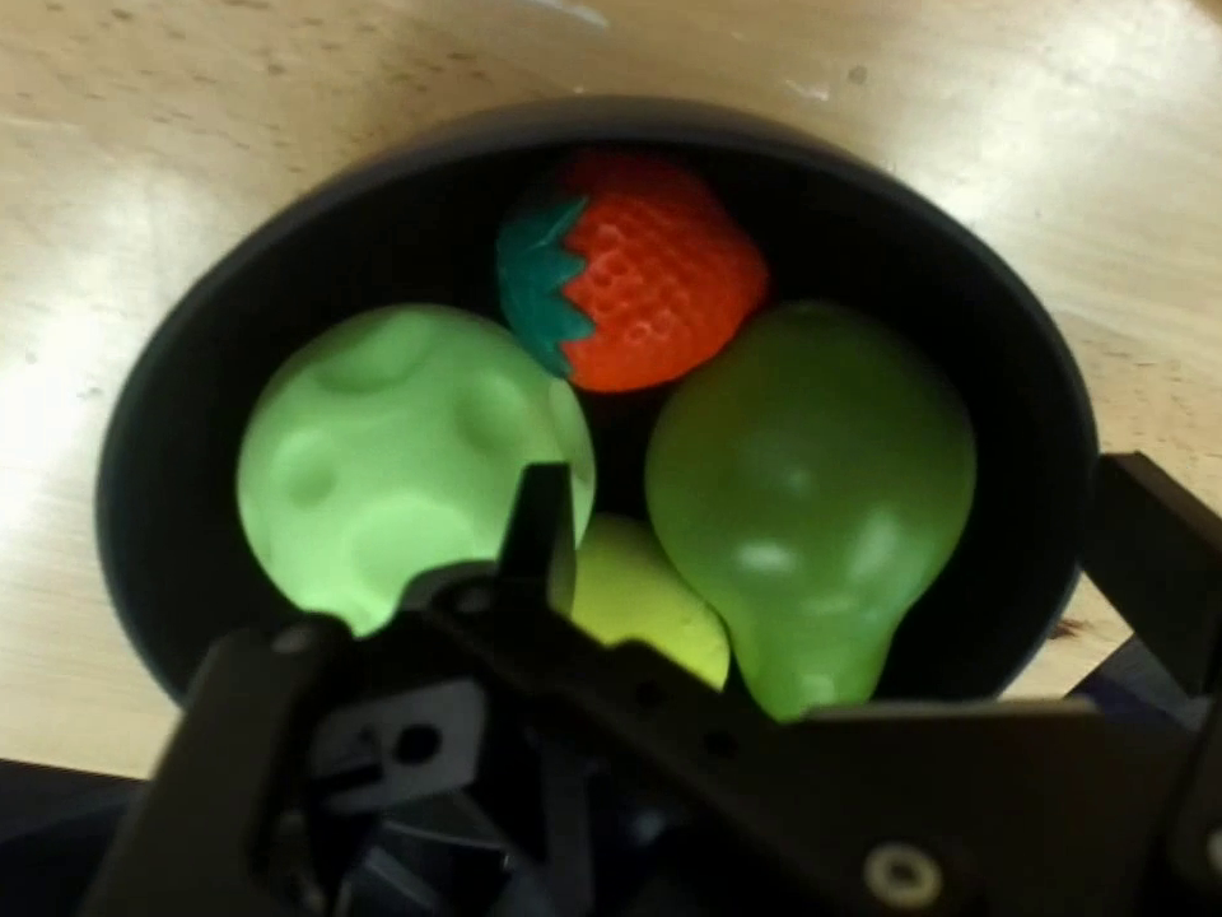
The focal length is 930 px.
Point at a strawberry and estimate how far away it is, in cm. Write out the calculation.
Pixel: (654, 274)
Endpoints: (530, 351), (713, 196)
Apparent span = sqrt((713 - 530)^2 + (351 - 196)^2) = 240 px
Actual span: about 4.0 cm
Distance = focal length * actual span / apparent span = 930 * 4.0 / 240 = 15.5 cm
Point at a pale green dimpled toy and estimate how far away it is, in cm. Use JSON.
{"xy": [393, 433], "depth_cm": 15.0}
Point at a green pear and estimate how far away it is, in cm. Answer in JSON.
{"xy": [814, 485], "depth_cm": 16.3}
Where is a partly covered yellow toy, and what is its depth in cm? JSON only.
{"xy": [648, 592], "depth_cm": 18.4}
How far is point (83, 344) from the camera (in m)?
0.197
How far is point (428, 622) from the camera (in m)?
0.114
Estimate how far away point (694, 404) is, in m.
0.174
